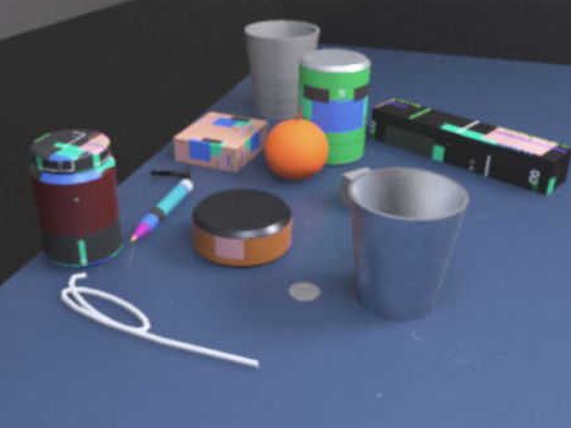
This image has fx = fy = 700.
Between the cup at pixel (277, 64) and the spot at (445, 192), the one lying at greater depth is the cup at pixel (277, 64).
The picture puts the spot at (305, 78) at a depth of 0.717 m.
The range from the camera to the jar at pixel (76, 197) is 0.529 m.
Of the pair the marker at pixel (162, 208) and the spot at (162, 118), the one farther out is the spot at (162, 118).
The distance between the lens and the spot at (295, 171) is 0.694 m.
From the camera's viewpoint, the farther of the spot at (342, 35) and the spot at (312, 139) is the spot at (342, 35).
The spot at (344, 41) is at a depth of 1.183 m.
